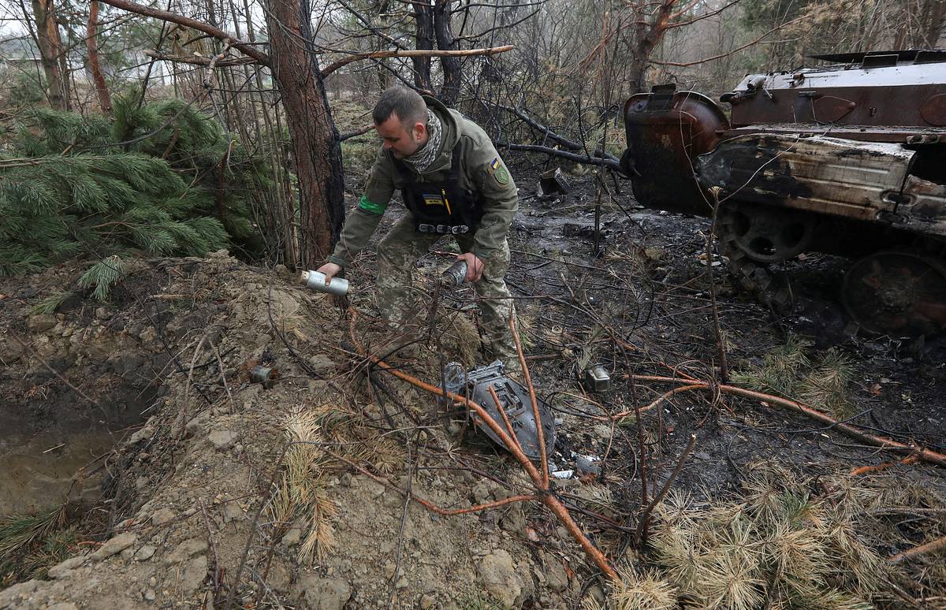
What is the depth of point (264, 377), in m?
2.555
